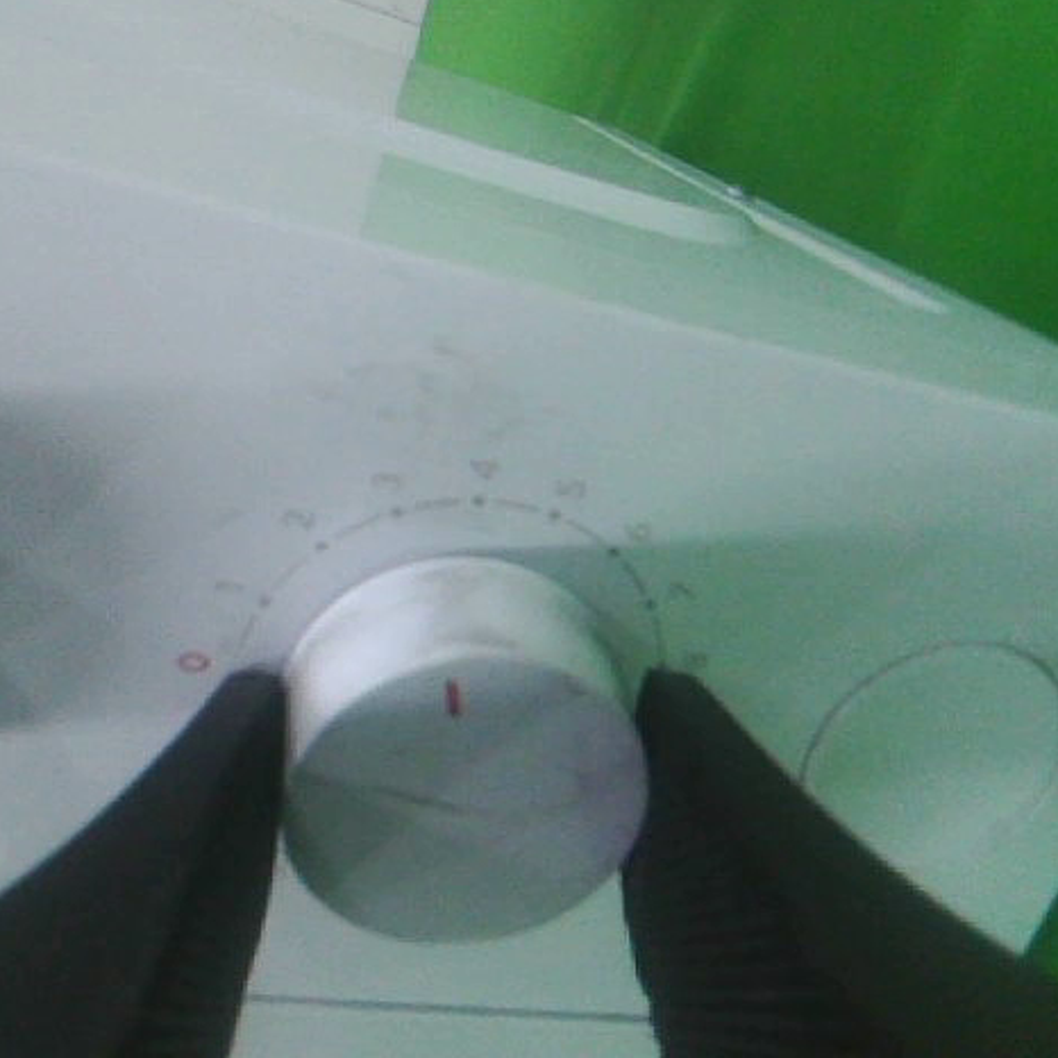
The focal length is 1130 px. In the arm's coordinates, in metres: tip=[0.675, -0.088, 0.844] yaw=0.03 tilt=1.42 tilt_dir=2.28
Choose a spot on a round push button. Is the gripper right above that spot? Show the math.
Round push button: pixel (952, 752)
Going straight down, the gripper lands at: (918, 800)
Error right in the image ≈ 0.001 m
Error up in the image ≈ 0.006 m
Image right, in the arm's axes = (cos(yaw), sin(yaw)) = (cos(0.03), sin(0.03)) = (1.000, 0.030)
Image up, in the arm's axes = (-sin(yaw), cos(yaw)) = (-0.030, 1.000)
Move = error right × image right + error up × image up = 0.001 × (1.000, 0.030) + 0.006 × (-0.030, 1.000) = (0.001, 0.006) m
New position = tip + move = (0.675, -0.088) + (0.001, 0.006) = (0.676, -0.082) m
Distance to move = √(0.001² + 0.006²) = 0.006 m
Lined up (within 0.02 m)? 0.006 < 0.02, so yes
